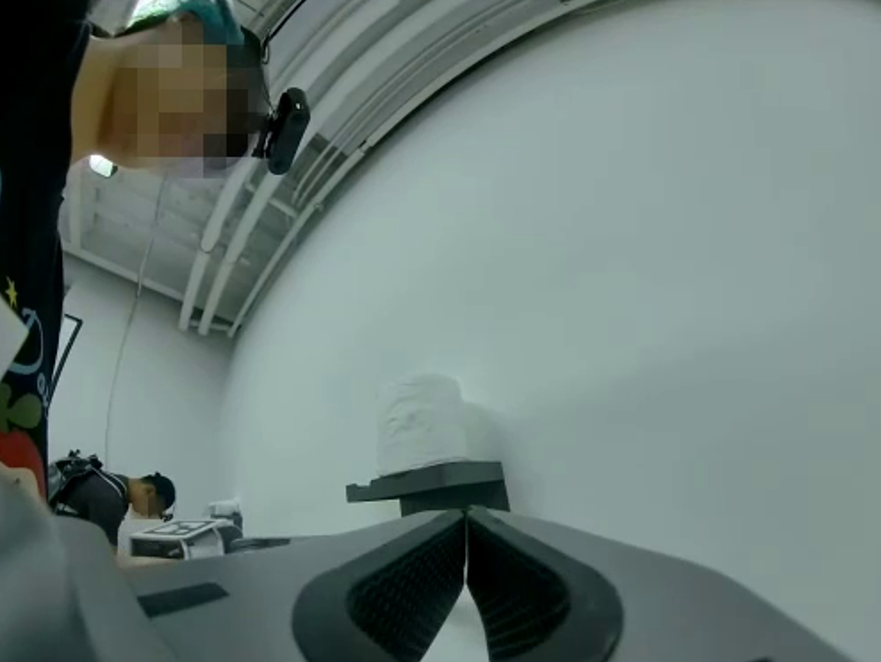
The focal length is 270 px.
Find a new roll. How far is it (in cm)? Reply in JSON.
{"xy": [423, 427], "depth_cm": 26.1}
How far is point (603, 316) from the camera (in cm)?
27.9
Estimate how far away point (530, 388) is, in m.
0.306
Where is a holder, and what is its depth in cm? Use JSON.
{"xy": [430, 488], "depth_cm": 22.6}
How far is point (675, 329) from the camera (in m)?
0.230
